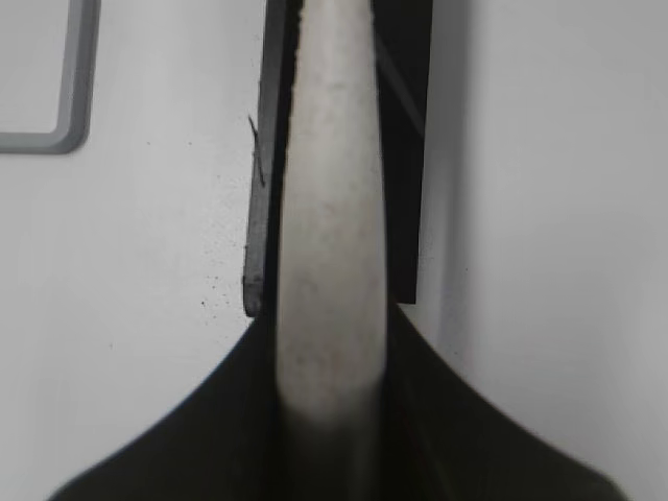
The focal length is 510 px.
depth reading for the point at 444,228 - 23.3 cm
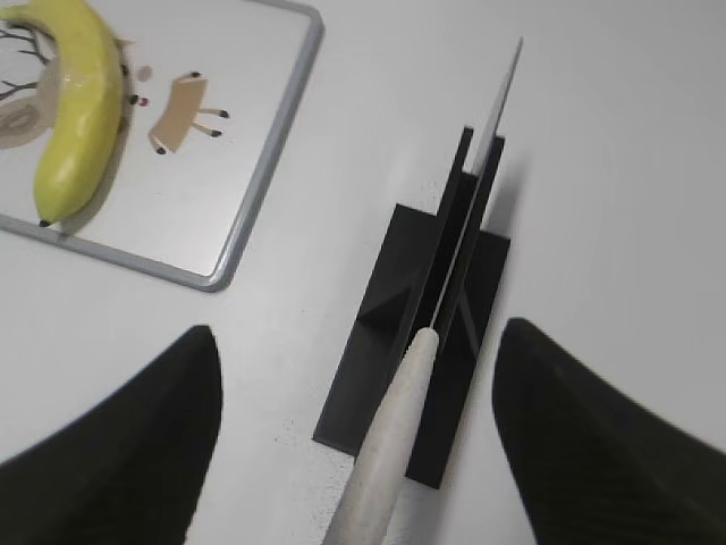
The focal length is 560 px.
depth reading for the point at 195,236 - 36.4 cm
